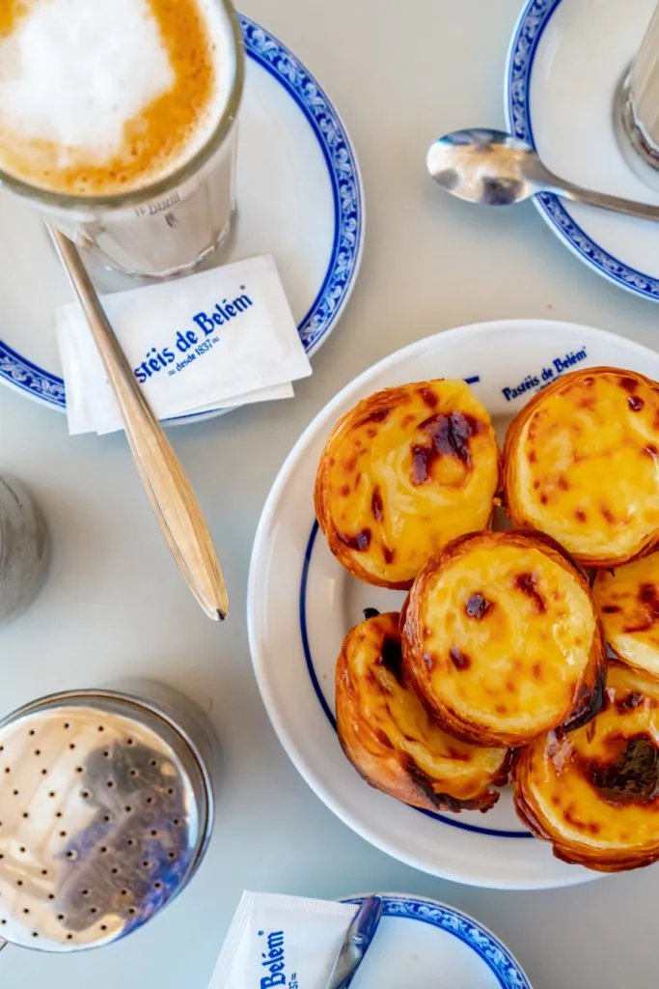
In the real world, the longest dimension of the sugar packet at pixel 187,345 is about 0.07 m.
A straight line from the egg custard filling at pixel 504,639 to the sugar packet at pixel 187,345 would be 0.13 m long.
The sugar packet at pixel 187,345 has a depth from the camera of 0.34 m.
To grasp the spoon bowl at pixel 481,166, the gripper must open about 0.02 m.
